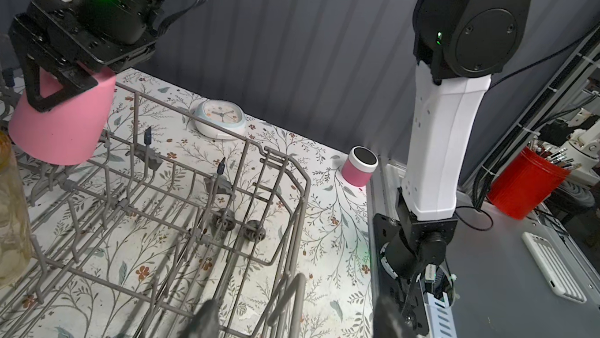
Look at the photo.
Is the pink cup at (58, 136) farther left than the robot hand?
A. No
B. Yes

B

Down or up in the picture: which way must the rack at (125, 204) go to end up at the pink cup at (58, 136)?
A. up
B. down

A

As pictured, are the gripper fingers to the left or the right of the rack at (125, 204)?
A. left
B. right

B

